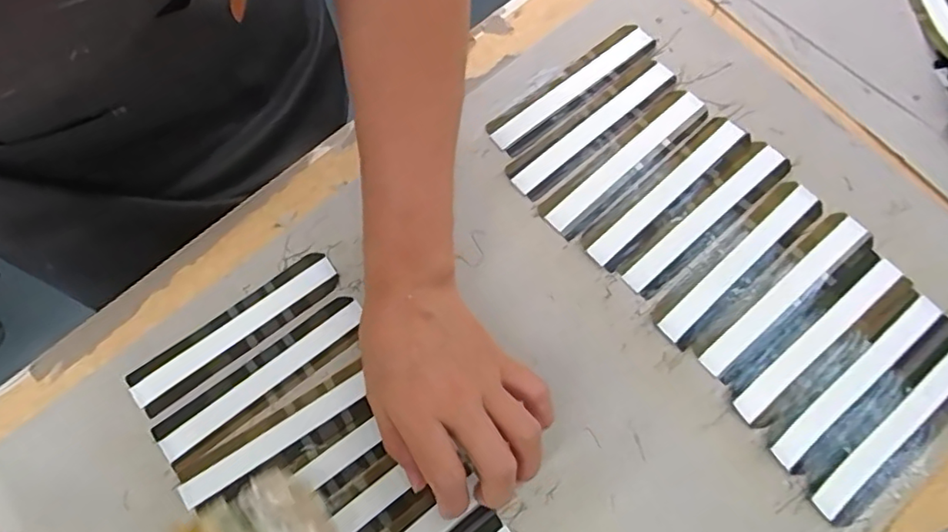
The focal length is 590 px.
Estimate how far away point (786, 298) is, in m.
0.370
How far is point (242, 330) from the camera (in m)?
0.375
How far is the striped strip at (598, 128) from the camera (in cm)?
41.7
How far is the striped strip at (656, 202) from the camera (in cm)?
39.9
